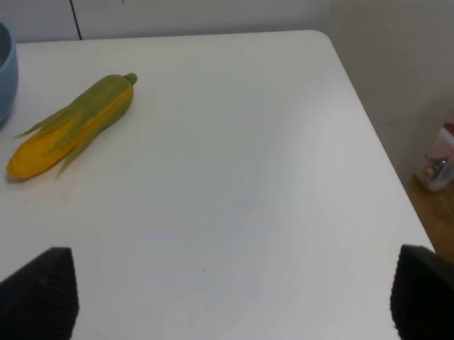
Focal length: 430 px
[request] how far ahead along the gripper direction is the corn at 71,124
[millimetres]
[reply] roughly 372 mm
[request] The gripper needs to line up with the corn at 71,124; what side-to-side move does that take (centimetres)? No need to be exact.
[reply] 18 cm to the left
